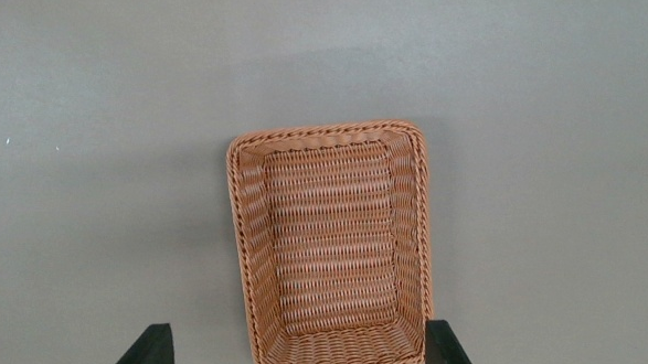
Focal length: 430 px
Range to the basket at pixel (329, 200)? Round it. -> around 58 cm
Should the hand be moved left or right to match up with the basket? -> right
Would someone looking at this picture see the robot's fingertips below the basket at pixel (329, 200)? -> yes
